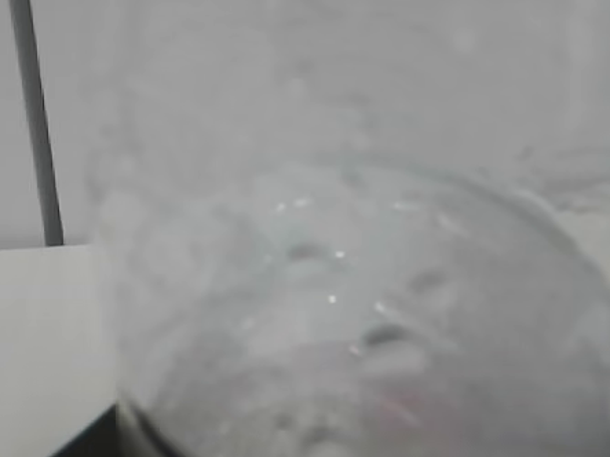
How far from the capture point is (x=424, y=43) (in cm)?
34.4

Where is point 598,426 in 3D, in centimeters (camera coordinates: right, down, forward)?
(11.5, 7.8, 26.5)

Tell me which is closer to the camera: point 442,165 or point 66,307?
point 66,307

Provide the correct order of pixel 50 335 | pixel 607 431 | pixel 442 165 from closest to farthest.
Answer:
pixel 607 431, pixel 50 335, pixel 442 165

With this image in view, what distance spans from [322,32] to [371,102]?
45 millimetres

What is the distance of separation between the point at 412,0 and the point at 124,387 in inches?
8.75

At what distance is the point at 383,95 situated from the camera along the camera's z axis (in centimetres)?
35.2

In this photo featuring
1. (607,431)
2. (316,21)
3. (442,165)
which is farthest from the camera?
(442,165)

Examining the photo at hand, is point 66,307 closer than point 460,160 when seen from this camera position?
Yes

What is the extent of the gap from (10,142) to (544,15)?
273mm

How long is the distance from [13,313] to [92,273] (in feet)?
0.13

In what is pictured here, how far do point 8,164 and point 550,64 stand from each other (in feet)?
0.93

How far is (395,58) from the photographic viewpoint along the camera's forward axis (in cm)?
34.5

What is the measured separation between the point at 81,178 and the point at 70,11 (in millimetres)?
81

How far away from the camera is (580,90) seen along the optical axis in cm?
38.0

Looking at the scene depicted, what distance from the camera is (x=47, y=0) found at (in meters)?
0.28

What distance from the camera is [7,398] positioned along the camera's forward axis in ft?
0.85

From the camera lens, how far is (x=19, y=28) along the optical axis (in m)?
0.29

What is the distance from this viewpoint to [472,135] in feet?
1.22

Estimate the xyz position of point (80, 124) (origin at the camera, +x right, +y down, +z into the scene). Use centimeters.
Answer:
(-10.3, -4.8, 31.6)

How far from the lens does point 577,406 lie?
0.27 metres

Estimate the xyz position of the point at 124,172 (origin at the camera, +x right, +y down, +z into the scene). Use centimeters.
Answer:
(-8.9, -2.8, 34.1)
